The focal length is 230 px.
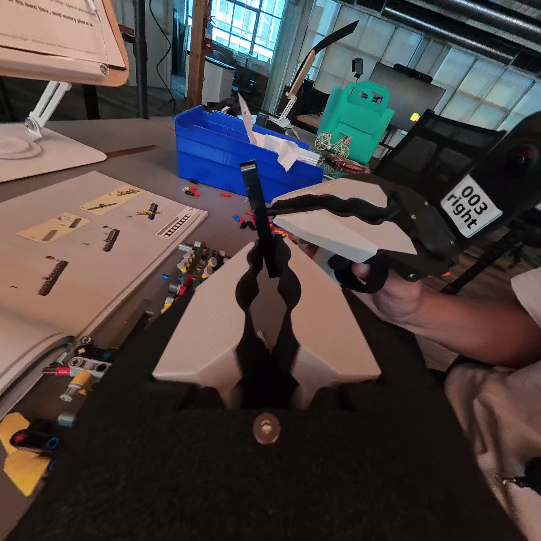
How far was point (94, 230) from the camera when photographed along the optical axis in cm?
27.3

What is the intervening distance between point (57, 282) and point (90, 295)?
1.23 inches

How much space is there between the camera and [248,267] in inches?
4.30

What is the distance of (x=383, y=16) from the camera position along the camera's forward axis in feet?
15.883

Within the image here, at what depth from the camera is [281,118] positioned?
1.391m

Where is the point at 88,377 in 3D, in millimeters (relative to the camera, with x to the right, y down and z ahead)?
(-118, 70, 148)

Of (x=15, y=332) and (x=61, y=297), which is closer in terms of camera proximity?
(x=15, y=332)

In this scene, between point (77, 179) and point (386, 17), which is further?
point (386, 17)

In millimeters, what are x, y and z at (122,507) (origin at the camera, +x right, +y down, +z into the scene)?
(-26, 41, 39)

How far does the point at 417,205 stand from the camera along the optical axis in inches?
7.29

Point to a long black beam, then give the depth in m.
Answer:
[256, 202], 0.118 m

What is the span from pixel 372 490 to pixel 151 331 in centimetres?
7.1

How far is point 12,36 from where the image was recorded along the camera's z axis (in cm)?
24.7

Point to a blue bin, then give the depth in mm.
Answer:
(222, 152), 415 mm

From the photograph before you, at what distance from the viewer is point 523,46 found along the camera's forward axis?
422.1 cm

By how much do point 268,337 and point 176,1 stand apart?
6.682 metres

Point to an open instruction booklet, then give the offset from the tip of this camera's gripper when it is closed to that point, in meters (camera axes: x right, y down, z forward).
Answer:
[87, 249], offset (-0.201, -0.009, 0.097)

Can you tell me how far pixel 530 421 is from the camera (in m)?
0.223

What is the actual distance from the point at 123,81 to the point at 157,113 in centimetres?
369.7

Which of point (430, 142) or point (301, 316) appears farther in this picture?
point (430, 142)
